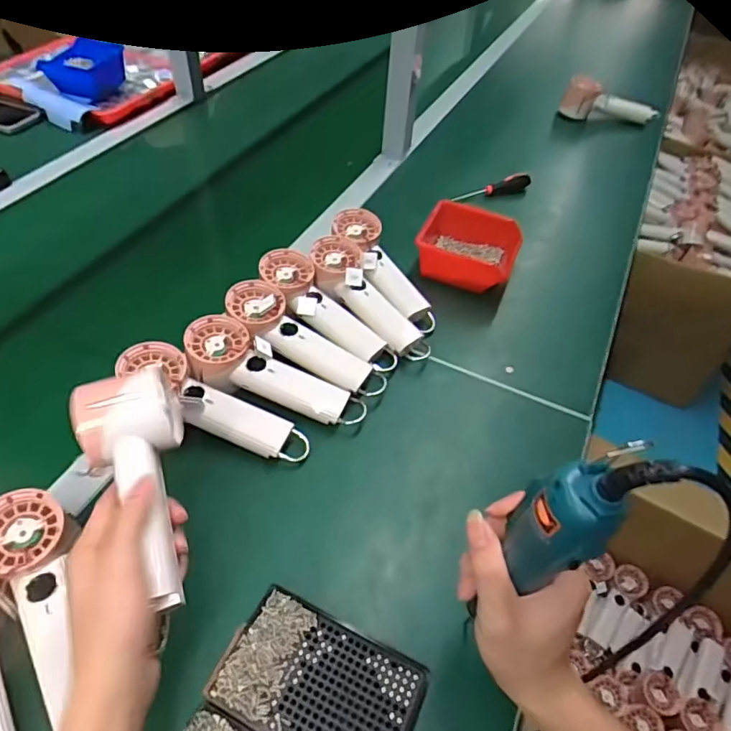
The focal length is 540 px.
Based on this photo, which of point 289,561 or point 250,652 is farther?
point 289,561

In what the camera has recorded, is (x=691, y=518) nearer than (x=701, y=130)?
Yes

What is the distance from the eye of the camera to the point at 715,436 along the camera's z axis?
5.119 feet

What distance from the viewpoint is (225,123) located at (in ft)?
3.630

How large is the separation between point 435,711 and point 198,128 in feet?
3.631

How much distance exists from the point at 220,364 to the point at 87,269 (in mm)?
298

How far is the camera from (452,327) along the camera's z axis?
72.4 cm

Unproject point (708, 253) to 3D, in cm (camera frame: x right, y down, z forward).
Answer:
(85.2, -27.9, 133.0)

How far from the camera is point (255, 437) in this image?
507 millimetres

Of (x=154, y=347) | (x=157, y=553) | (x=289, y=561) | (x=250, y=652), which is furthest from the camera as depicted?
(x=154, y=347)

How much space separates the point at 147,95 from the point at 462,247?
0.707 metres

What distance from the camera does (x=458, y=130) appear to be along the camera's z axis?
181.0 cm

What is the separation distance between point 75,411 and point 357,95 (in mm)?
723

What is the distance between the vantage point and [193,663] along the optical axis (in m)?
0.425

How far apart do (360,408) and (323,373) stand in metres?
0.057

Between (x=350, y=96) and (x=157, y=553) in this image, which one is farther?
(x=350, y=96)

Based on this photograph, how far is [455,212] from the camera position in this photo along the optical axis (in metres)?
0.731

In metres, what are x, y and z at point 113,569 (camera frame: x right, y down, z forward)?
(-0.151, 0.123, 0.322)

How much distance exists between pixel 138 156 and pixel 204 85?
0.196 metres

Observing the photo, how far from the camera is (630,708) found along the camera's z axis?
940mm

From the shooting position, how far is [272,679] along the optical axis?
15.11 inches

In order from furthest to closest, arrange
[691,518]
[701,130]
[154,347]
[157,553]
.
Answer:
[701,130] > [691,518] > [154,347] > [157,553]

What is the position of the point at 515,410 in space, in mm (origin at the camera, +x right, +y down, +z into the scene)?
(165, 49, 587)
